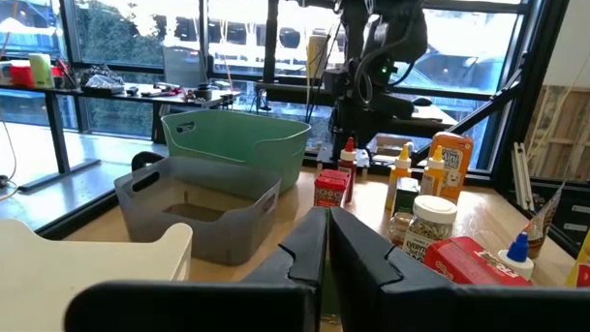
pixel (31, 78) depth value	7 ft
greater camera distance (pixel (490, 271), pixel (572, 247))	Pixel (572, 247)
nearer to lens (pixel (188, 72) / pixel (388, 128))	Pixel (388, 128)
